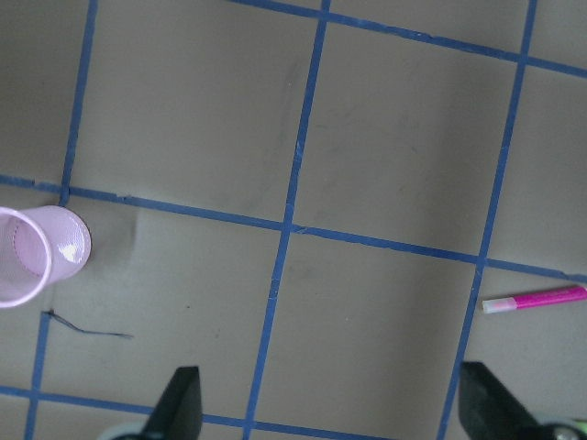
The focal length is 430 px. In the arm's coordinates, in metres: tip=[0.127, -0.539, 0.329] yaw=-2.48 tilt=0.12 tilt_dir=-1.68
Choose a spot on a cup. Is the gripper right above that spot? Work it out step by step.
Cup: at (46, 242)
Where the gripper would land: (282, 263)
Offset right in the image ≈ -0.213 m
Offset up in the image ≈ 0.038 m
Image right, in the arm's axes = (cos(yaw), sin(yaw)) = (cos(-2.48), sin(-2.48)) = (-0.789, -0.614)
Image up, in the arm's axes = (-sin(yaw), cos(yaw)) = (0.614, -0.789)
Move = offset right · image right + offset up · image up = -0.213 · (-0.789, -0.614) + 0.038 · (0.614, -0.789) = (0.191, 0.101) m
New position = tip + move = (0.127, -0.539) + (0.191, 0.101) = (0.318, -0.438) m
Length of the move = √(0.191² + 0.101²) = 0.216 m
Lined up (within 0.02 m)? 0.216 ≥ 0.02, so no
